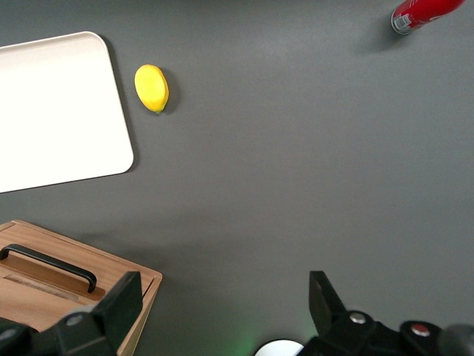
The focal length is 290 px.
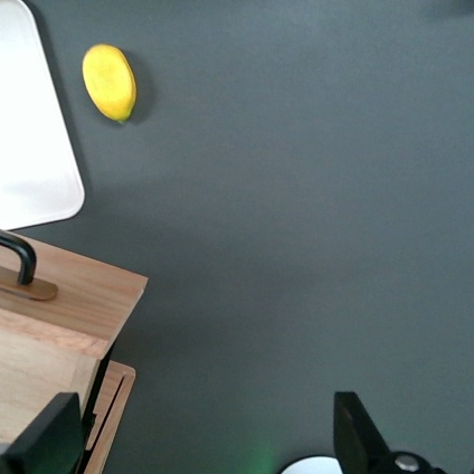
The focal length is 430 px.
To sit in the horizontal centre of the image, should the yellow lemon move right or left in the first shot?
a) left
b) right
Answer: b) right
